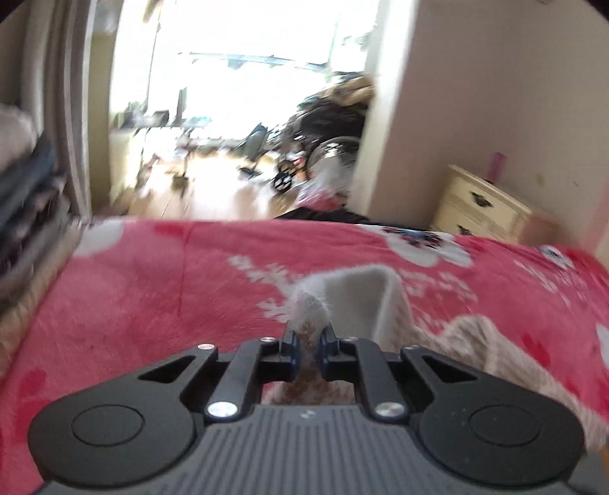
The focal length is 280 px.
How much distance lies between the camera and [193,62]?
2101mm

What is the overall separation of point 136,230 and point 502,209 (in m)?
1.298

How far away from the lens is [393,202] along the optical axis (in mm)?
1483

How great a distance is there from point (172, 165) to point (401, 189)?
1.954 m

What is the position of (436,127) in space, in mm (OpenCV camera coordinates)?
(694, -687, 1285)

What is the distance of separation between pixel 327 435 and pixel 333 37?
3177mm

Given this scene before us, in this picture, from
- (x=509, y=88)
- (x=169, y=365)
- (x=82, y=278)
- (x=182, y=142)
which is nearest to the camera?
(x=169, y=365)

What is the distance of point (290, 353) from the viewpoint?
0.322 ft

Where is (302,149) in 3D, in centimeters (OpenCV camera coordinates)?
(-2.8, -72.3, 183.4)

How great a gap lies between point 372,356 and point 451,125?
1.601m

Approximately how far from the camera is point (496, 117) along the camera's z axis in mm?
1244

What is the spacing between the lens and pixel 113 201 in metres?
1.647

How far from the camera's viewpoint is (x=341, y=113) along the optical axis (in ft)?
5.197

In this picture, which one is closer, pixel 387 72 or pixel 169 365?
pixel 169 365

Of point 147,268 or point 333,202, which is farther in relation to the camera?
point 333,202

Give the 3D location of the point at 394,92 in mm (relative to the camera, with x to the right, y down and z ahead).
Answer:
(445, -829, 1213)

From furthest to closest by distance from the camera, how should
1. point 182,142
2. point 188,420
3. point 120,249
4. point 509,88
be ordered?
point 182,142 → point 509,88 → point 120,249 → point 188,420

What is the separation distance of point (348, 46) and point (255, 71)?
92.3cm

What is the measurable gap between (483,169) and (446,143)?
306 millimetres

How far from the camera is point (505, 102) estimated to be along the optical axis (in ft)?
3.919

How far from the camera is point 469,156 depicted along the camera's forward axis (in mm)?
1354

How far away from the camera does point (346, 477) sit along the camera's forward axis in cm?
4.0
